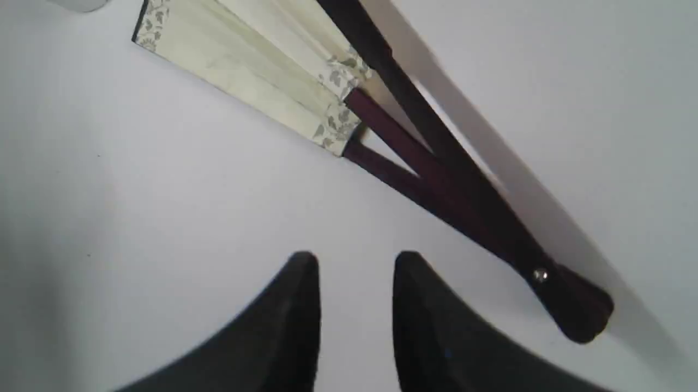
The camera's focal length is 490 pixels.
To center on the pivot at (540, 275), the arm must translate right.
The remaining forward travel before the fingers are even with the pivot at (540, 275) is 4.3 centimetres.
